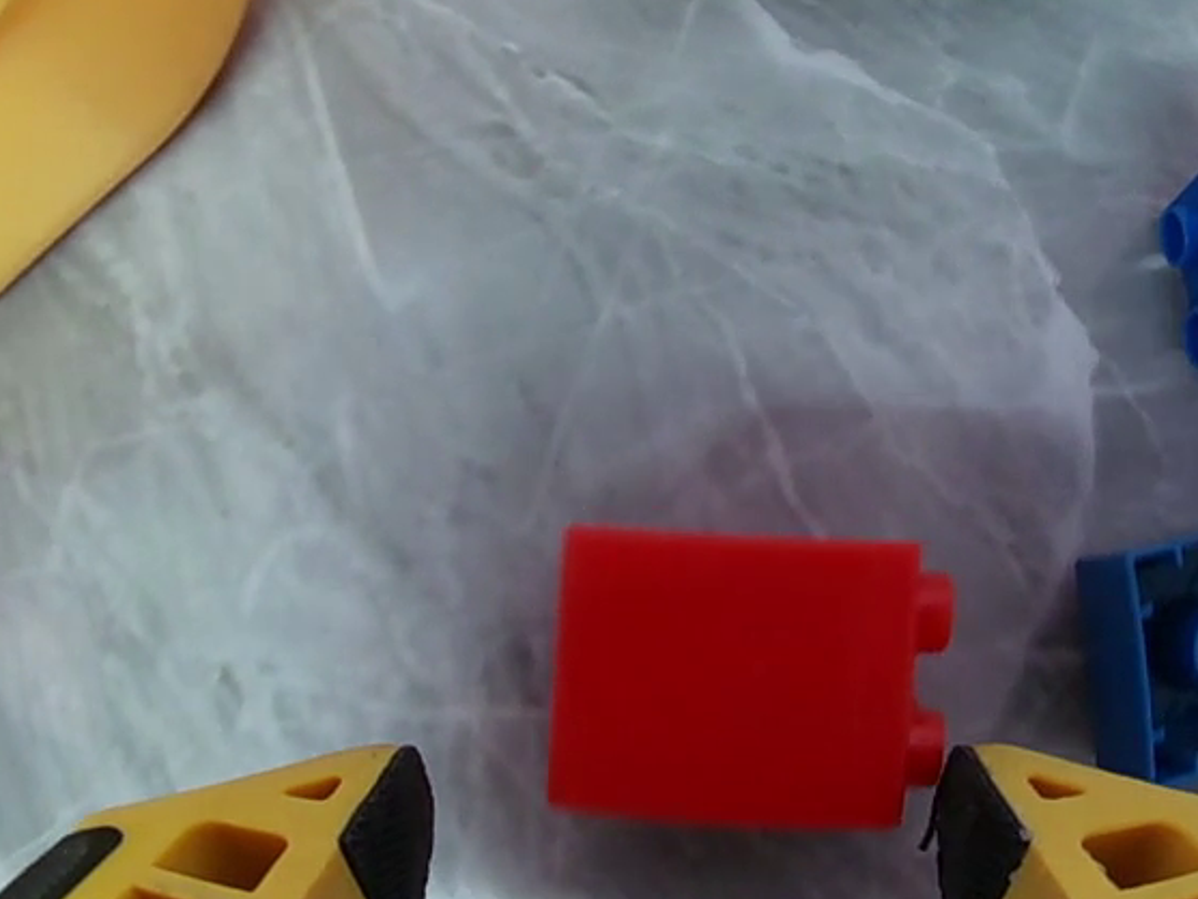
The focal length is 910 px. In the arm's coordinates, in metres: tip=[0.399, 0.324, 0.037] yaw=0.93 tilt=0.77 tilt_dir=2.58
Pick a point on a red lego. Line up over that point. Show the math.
Red lego: pixel (738, 676)
Where the gripper would land: (694, 793)
Offset right in the image ≈ 0.006 m
Offset up in the image ≈ 0.014 m
Image right, in the arm's axes = (cos(yaw), sin(yaw)) = (cos(0.93), sin(0.93)) = (0.598, 0.802)
Image up, in the arm's axes = (-sin(yaw), cos(yaw)) = (-0.802, 0.598)
Move = offset right × image right + offset up × image up = 0.006 × (0.598, 0.802) + 0.014 × (-0.802, 0.598) = (-0.008, 0.013) m
Goal = tip + move = (0.399, 0.324) + (-0.008, 0.013) = (0.391, 0.337) m
Distance to move = √((-0.008)² + 0.013²) = 0.015 m
Lined up before moving (within 0.02 m)? 0.015 < 0.02, so yes
